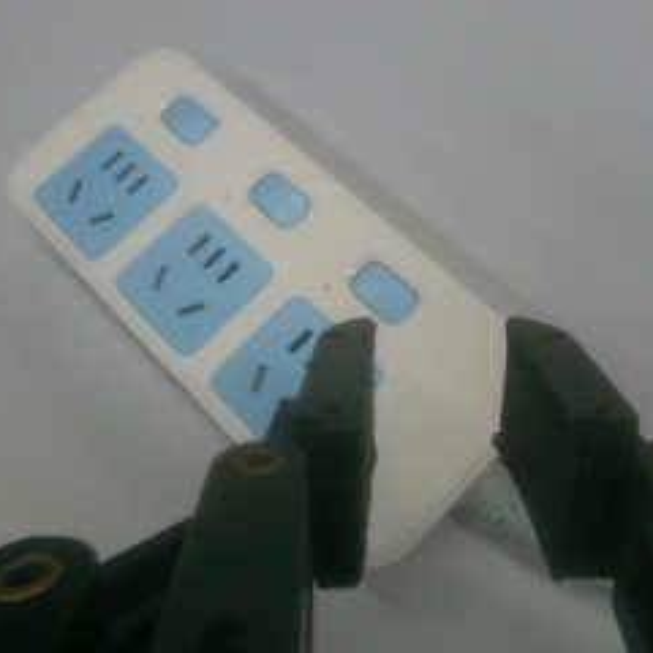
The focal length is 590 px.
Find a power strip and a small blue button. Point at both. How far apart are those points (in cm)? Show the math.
Power strip: at (229, 251), depth ≈ 16.6 cm
Small blue button: at (379, 287), depth ≈ 16.0 cm
Difference in the image plane ≈ 4.3 cm
Depth difference = 16.6 - 16.0 = 0.6 cm
Distance = √(difference in the image plane² + depth difference²) = √(4.3² + 0.6²) = 4.3 cm
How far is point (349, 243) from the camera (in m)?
0.164
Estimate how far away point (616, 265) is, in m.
0.188
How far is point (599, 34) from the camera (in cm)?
21.4
